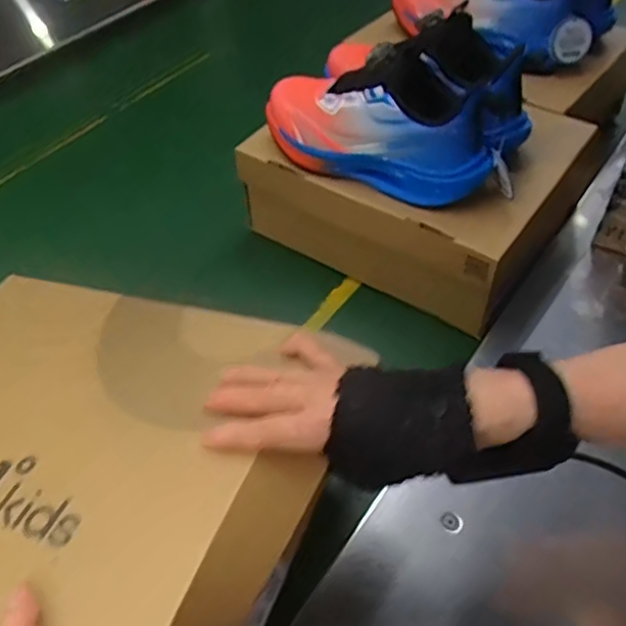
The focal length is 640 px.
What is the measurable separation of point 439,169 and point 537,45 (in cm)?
22.6

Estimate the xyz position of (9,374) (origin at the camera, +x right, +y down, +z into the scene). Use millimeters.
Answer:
(-219, 44, 466)

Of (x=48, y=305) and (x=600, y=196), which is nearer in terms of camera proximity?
(x=48, y=305)

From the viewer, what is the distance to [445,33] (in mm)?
562

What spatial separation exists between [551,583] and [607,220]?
359 millimetres

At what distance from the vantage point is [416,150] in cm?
56.3

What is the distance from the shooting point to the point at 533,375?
36.3 centimetres

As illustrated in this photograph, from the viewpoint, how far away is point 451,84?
56.9cm

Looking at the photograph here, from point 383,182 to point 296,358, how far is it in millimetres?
245

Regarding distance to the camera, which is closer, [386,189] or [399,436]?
[399,436]

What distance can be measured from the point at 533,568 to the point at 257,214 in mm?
444

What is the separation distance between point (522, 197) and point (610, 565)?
1.078 ft

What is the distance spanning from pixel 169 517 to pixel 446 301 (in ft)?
1.189

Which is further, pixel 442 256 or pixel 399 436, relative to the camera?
pixel 442 256

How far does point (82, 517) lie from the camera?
366 millimetres

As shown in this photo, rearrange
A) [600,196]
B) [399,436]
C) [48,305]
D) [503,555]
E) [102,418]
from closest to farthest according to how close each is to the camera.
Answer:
1. [399,436]
2. [102,418]
3. [48,305]
4. [503,555]
5. [600,196]

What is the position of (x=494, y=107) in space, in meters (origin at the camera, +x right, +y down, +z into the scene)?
(0.152, -0.171, 0.534)

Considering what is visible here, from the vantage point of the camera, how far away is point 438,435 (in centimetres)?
34.5

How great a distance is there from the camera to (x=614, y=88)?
2.371 feet

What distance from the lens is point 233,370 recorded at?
407 millimetres

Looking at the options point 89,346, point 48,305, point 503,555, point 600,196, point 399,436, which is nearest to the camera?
point 399,436

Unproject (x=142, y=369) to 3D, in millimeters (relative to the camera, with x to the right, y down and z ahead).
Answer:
(-117, 39, 442)

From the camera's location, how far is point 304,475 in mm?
368
